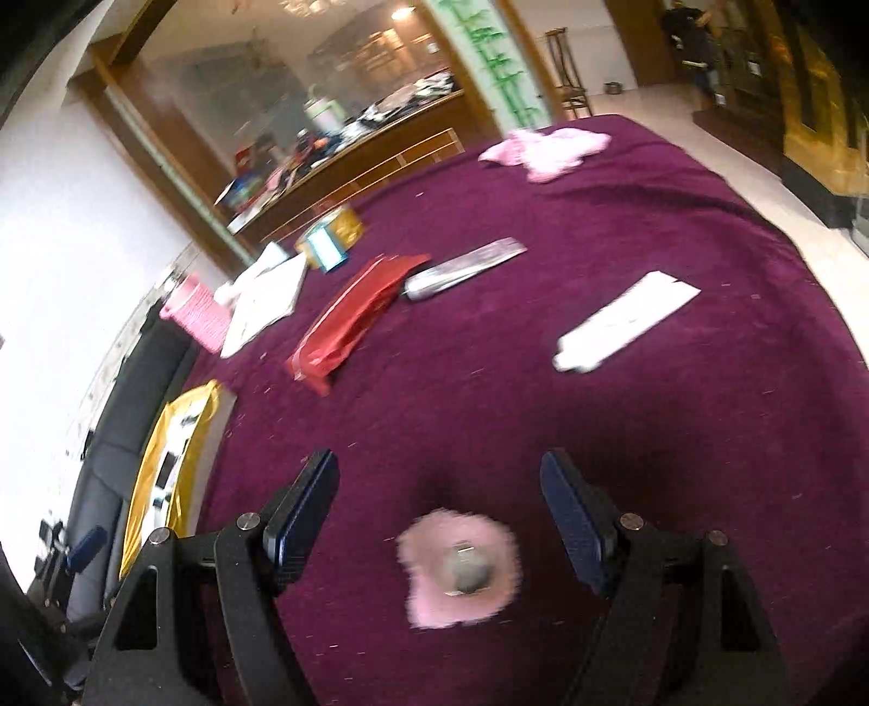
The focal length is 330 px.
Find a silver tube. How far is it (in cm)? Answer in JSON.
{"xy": [462, 269], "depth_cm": 27.8}
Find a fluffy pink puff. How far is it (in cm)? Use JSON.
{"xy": [459, 568], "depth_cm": 12.0}
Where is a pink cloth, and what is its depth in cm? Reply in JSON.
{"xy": [543, 147], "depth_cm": 33.4}
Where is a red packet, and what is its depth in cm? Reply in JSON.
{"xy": [352, 318], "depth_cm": 29.4}
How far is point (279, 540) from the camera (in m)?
0.066
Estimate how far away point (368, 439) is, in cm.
22.6
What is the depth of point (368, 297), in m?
0.304
